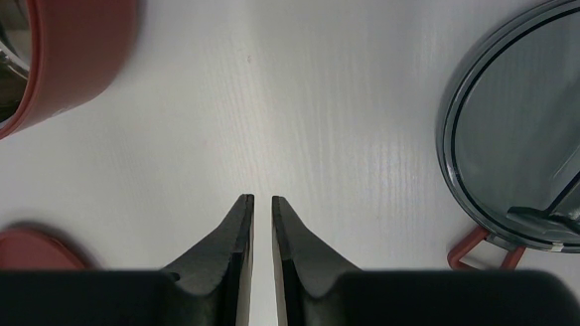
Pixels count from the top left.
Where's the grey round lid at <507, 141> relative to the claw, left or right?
Pretty sure it's right.
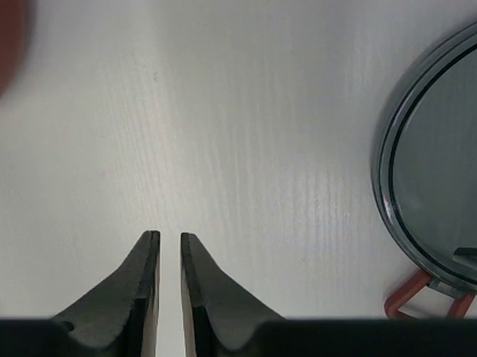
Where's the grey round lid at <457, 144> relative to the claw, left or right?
Pretty sure it's right.
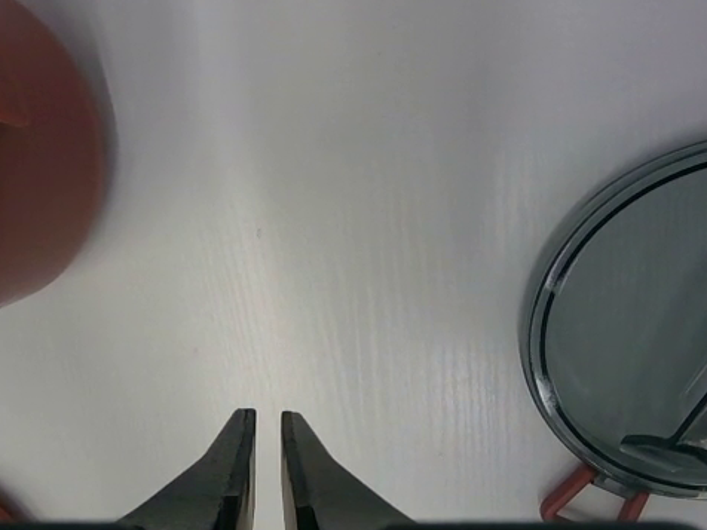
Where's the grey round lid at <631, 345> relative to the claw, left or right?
Pretty sure it's right.
